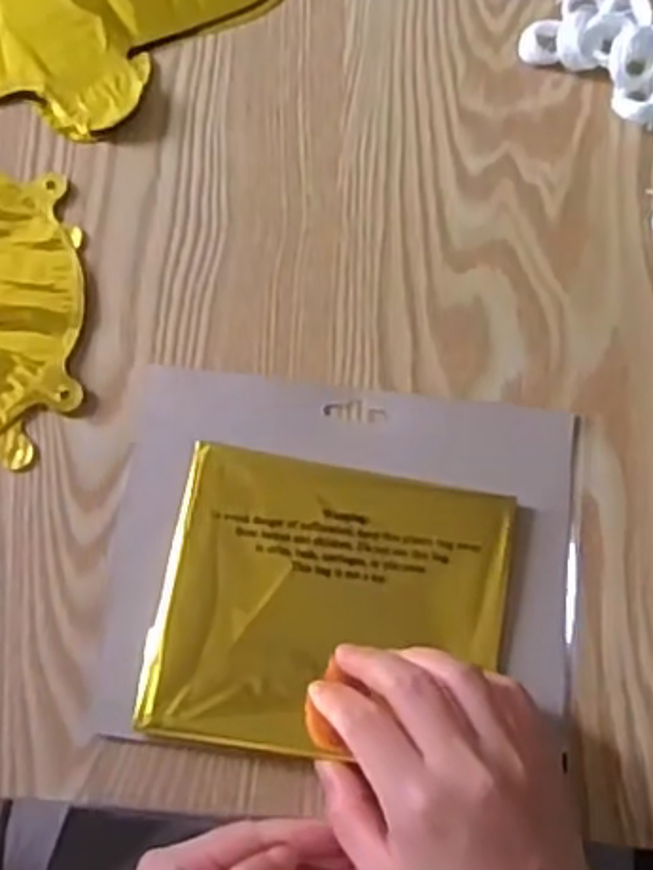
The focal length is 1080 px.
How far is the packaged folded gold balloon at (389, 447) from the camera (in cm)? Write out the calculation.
Opposite edges: (109, 553), (575, 553)
True size ≈ 20.1 cm
Apparent size = 575 - 109 = 466 px
Distance = focal length * true size / apparent size = 1080 * 20.1 / 466 = 46.6 cm
